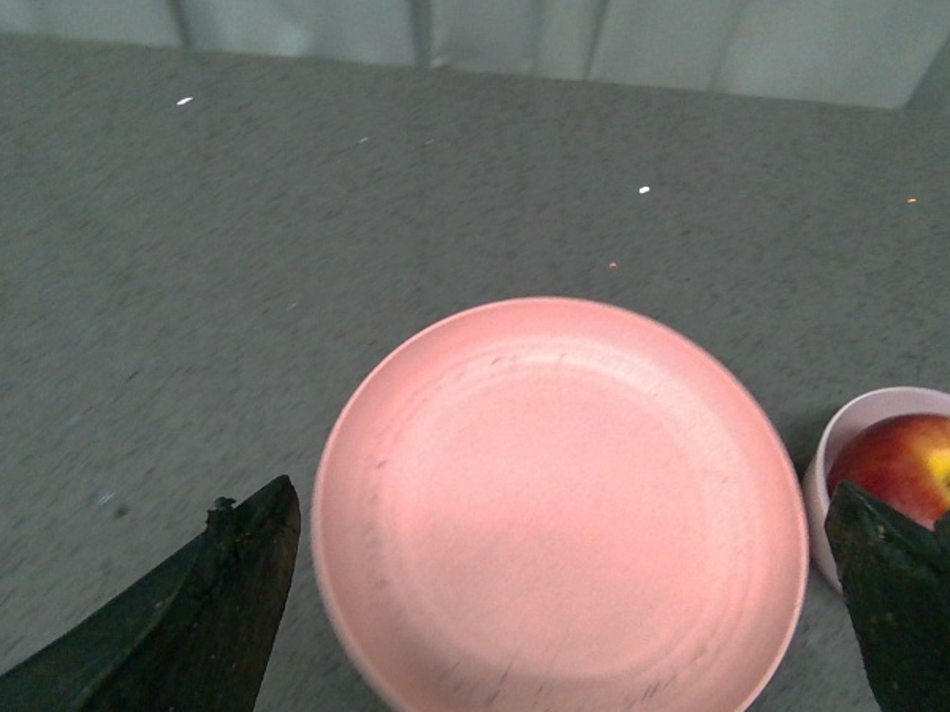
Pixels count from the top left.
Which border of the frame, left or right, lies furthest from the apple?

left

If a tag for the gripper must sit beside it facing away from the apple, should it go on the gripper's left or right side?

left

